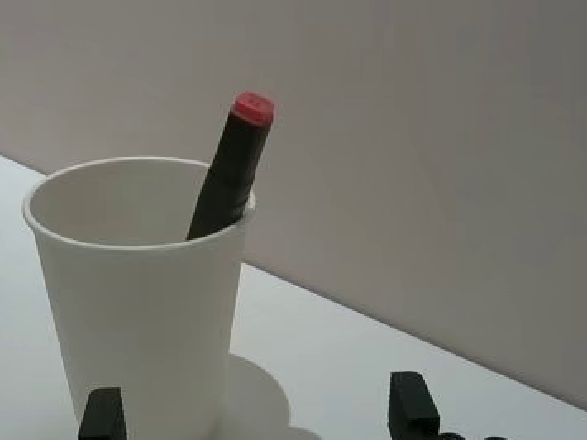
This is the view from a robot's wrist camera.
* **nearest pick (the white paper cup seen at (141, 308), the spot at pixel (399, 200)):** the white paper cup seen at (141, 308)
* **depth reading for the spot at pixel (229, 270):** 0.239m
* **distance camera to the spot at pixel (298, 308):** 0.379m
